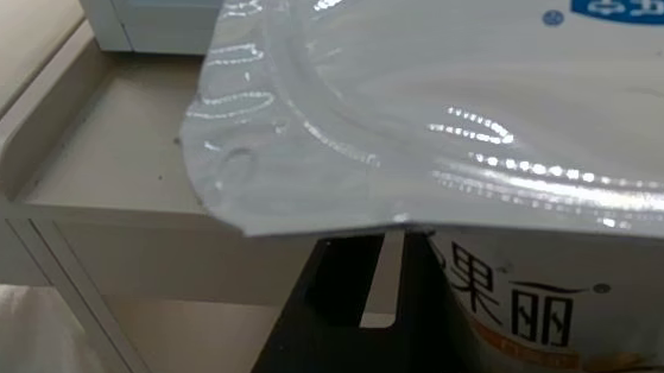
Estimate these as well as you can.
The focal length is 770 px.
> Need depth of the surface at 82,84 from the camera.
about 52 centimetres
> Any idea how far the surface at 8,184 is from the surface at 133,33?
about 12 centimetres
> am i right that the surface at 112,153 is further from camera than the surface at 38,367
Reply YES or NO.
NO
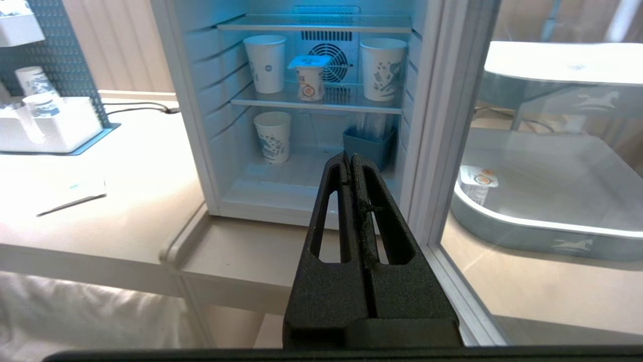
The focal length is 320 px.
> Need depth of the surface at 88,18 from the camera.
about 101 centimetres
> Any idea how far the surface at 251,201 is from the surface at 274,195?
about 4 centimetres
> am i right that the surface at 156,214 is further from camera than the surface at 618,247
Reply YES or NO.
YES
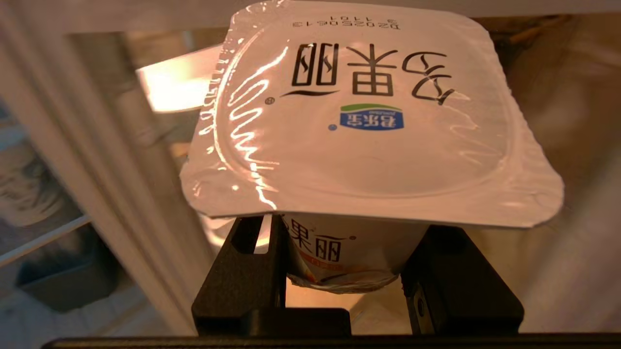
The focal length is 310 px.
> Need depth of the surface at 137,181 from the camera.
about 19 centimetres
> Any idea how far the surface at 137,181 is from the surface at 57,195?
about 22 centimetres
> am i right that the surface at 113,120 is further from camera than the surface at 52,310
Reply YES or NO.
NO
